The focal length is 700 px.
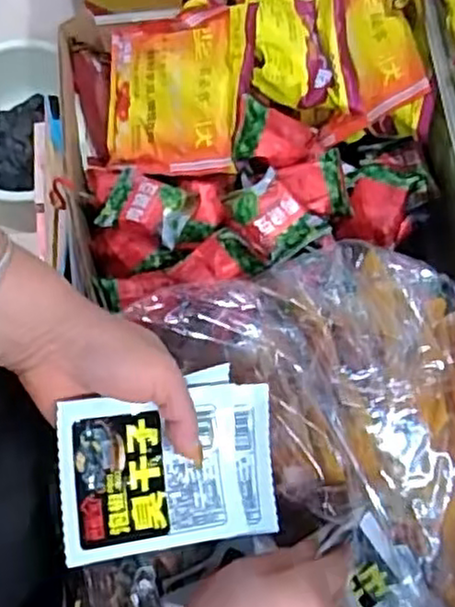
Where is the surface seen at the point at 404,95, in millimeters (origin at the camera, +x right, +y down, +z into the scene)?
(135, -160, 547)

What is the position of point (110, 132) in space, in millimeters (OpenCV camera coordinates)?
(-100, -145, 588)

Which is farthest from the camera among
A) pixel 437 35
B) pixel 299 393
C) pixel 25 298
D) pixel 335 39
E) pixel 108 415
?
pixel 335 39

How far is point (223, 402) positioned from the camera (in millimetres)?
449

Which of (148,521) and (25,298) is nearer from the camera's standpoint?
(25,298)

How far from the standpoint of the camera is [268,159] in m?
0.550

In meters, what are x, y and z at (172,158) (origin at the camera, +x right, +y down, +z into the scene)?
(-0.045, -0.118, 0.563)

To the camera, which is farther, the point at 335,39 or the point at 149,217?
the point at 335,39

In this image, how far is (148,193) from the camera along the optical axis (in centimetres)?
54.0

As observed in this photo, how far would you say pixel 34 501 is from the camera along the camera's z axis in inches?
16.17

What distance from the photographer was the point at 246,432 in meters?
0.457

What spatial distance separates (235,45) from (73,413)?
1.063 feet

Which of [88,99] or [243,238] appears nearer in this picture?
[243,238]

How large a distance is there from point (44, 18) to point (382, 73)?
1389mm

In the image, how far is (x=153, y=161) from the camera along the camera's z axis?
1.868 ft

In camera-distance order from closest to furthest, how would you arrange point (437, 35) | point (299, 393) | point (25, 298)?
1. point (25, 298)
2. point (299, 393)
3. point (437, 35)

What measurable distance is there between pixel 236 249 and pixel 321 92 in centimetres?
16.1

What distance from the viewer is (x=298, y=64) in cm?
57.7

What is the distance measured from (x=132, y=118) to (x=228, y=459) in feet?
0.976

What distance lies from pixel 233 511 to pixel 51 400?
13.7 centimetres

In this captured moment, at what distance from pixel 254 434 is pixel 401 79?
0.299 metres

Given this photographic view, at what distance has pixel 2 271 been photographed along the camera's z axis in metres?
0.367

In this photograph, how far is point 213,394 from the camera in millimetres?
446
